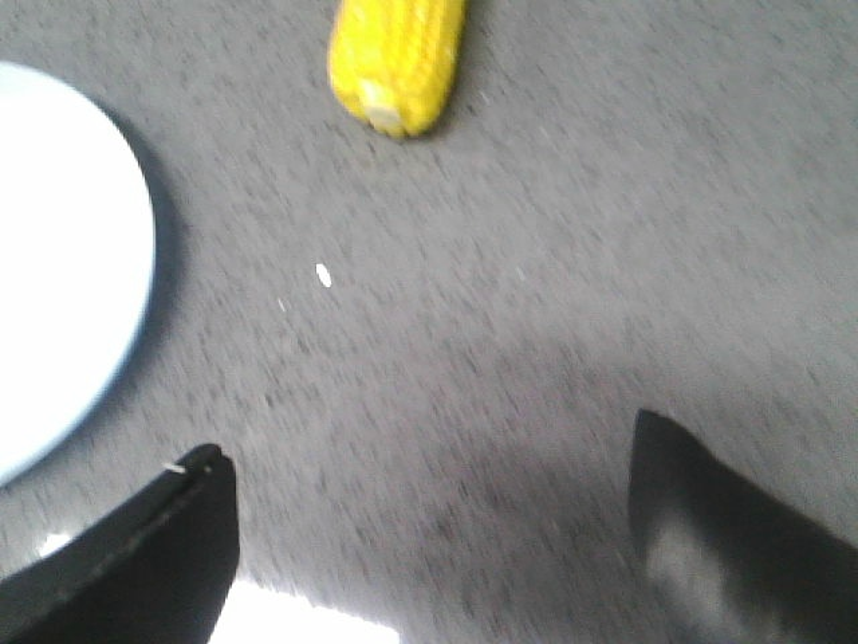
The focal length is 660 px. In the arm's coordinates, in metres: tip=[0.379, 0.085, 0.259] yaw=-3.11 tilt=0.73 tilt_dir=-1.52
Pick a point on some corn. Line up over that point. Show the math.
Corn: pixel (394, 47)
Going straight down, the gripper lands at: (449, 527)
Offset right in the image ≈ -0.015 m
Offset up in the image ≈ 0.182 m
Image right, in the arm's axes = (cos(yaw), sin(yaw)) = (cos(-3.11), sin(-3.11)) = (-1.000, -0.032)
Image up, in the arm's axes = (-sin(yaw), cos(yaw)) = (0.032, -1.000)
Move = offset right * image right + offset up * image up = -0.015 * (-1.000, -0.032) + 0.182 * (0.032, -1.000) = (0.021, -0.182) m
Goal = tip + move = (0.379, 0.085) + (0.021, -0.182) = (0.400, -0.097) m
Length of the move = sqrt(0.021^2 + (-0.182)^2) = 0.183 m
Lined up to begin with (within 0.02 m)? 0.183 >= 0.02, so no
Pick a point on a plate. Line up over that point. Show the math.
Plate: pixel (75, 207)
Going straight down, the gripper lands at: (449, 527)
Offset right in the image ≈ -0.157 m
Offset up in the image ≈ 0.134 m
Image right, in the arm's axes = (cos(yaw), sin(yaw)) = (cos(-3.11), sin(-3.11)) = (-1.000, -0.032)
Image up, in the arm's axes = (-sin(yaw), cos(yaw)) = (0.032, -1.000)
Move = offset right * image right + offset up * image up = -0.157 * (-1.000, -0.032) + 0.134 * (0.032, -1.000) = (0.161, -0.129) m
Goal = tip + move = (0.379, 0.085) + (0.161, -0.129) = (0.540, -0.044) m
Length of the move = sqrt(0.161^2 + (-0.129)^2) = 0.206 m
Lined up to begin with (within 0.02 m)? 0.206 >= 0.02, so no
